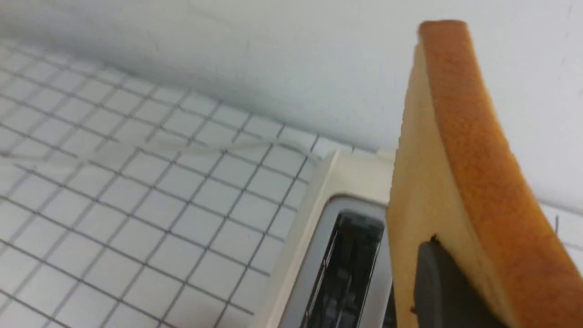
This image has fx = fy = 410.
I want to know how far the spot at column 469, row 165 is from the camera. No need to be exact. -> Roughly 10 centimetres.
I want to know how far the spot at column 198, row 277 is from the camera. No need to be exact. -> Roughly 44 centimetres.
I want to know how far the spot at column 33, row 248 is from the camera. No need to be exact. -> Roughly 46 centimetres.
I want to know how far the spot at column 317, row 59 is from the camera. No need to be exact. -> Roughly 45 centimetres.
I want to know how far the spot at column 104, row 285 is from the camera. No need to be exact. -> Roughly 43 centimetres.
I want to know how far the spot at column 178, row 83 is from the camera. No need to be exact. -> Roughly 59 centimetres.
